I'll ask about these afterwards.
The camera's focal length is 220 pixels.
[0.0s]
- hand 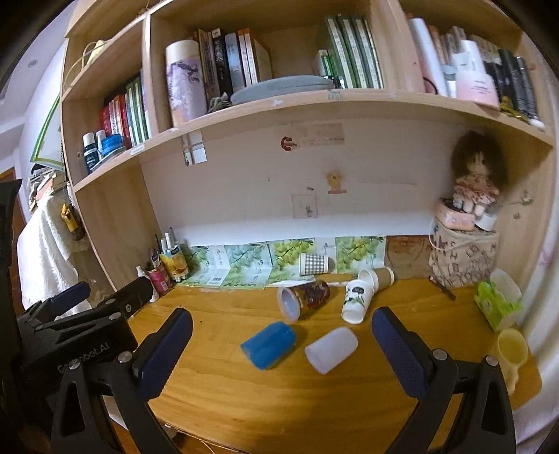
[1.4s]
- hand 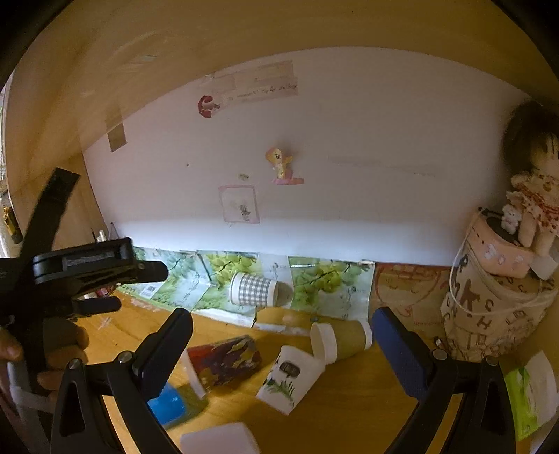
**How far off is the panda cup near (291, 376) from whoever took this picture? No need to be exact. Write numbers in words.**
Twenty-four centimetres

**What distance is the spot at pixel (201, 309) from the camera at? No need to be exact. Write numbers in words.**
Forty-four centimetres

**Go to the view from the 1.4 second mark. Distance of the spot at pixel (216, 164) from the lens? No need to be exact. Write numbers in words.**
Thirty-three centimetres

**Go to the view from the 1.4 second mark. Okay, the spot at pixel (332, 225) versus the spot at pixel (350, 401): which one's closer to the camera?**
The spot at pixel (350, 401)

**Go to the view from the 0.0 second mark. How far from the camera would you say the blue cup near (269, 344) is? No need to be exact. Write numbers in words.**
Thirty-nine centimetres

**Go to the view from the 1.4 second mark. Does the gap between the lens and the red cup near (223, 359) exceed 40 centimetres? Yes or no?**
No

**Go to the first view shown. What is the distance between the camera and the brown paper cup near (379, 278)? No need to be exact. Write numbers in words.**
Fifty-one centimetres

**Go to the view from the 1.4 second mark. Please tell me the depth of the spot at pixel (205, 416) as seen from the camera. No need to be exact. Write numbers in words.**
Twenty-four centimetres

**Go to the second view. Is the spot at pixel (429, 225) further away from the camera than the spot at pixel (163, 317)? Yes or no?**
No

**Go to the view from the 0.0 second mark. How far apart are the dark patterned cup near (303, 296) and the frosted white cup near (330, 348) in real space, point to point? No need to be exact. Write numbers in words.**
Fourteen centimetres

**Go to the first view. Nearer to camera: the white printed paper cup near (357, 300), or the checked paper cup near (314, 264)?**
The white printed paper cup

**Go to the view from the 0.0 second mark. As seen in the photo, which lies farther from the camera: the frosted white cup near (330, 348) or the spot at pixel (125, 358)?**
The frosted white cup near (330, 348)

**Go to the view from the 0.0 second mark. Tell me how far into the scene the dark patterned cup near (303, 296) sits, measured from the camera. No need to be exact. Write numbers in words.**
Forty-eight centimetres

